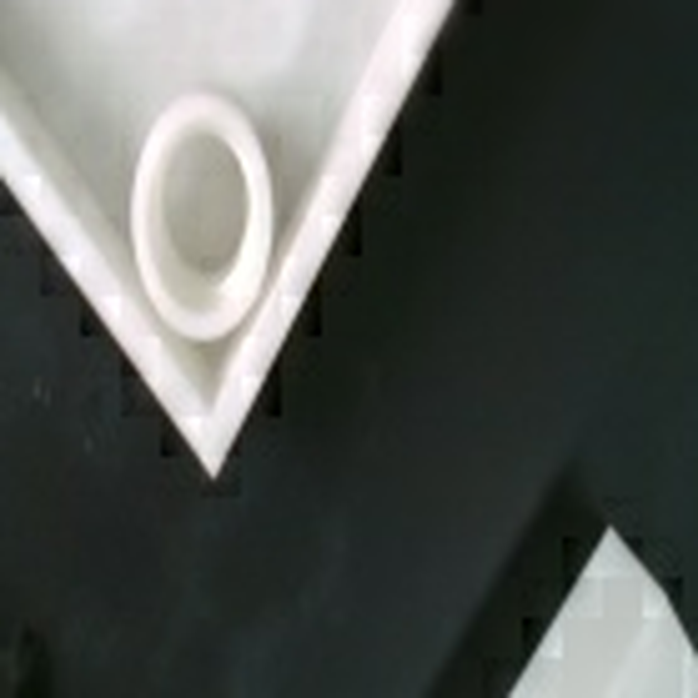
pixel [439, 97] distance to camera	217 millimetres
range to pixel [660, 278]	234 millimetres
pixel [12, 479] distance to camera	210 millimetres
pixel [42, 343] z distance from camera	207 millimetres
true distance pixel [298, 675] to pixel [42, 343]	88 millimetres
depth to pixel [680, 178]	231 millimetres
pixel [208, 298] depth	190 millimetres
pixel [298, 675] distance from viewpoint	229 millimetres
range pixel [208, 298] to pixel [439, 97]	72 millimetres
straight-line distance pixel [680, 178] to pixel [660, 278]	17 millimetres
